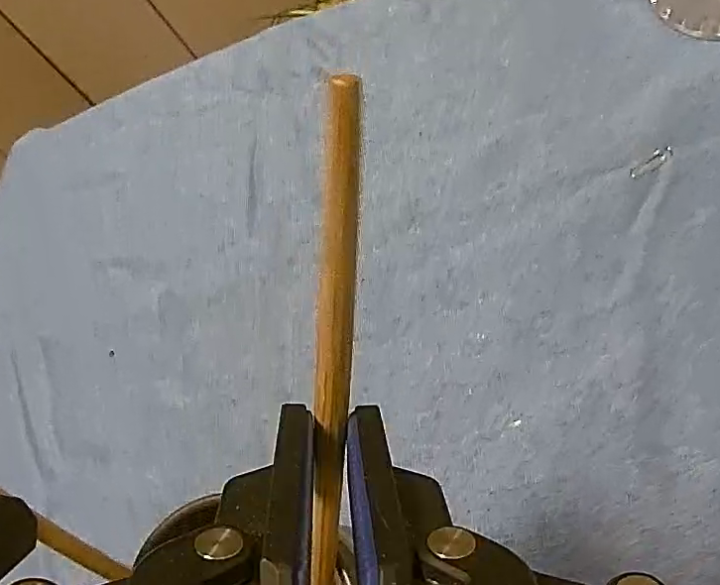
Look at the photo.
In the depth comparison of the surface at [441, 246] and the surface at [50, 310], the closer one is the surface at [441, 246].
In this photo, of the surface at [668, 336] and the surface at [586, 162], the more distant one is the surface at [586, 162].
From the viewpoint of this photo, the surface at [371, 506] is 9.2 cm away.
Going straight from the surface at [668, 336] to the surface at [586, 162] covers 10.2 cm.
